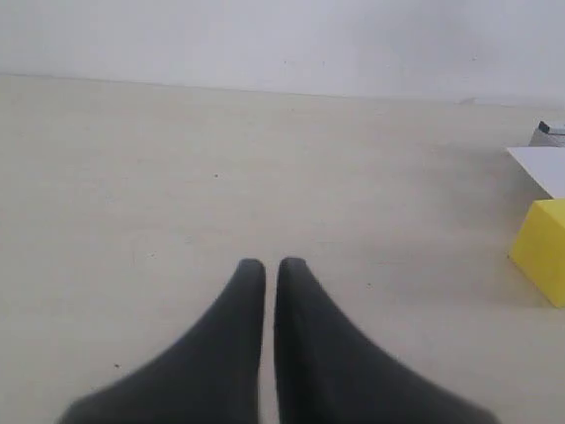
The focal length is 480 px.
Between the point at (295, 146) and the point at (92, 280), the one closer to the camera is the point at (92, 280).
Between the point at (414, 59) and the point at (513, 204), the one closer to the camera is the point at (513, 204).
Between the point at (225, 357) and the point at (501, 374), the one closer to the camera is the point at (225, 357).
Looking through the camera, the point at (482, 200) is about 51 cm away.
